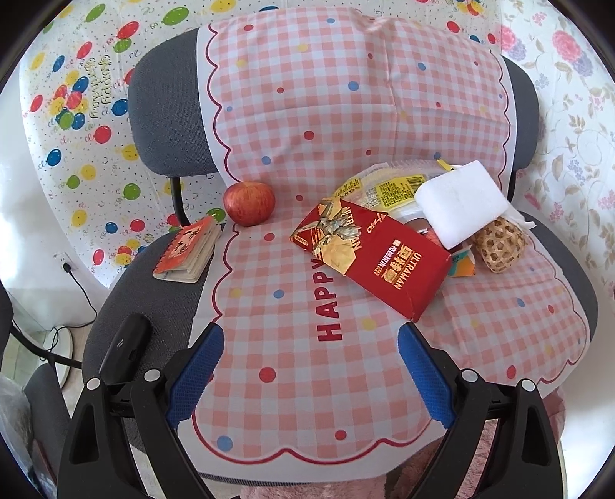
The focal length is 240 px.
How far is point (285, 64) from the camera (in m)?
0.243
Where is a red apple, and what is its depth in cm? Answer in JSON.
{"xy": [249, 203], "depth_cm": 33.2}
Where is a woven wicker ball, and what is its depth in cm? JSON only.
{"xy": [499, 243], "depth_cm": 22.2}
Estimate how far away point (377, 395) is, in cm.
16.7
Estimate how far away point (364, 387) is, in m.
0.174
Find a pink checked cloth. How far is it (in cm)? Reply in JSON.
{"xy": [346, 127], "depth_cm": 29.7}
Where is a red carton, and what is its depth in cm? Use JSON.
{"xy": [377, 257], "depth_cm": 23.2}
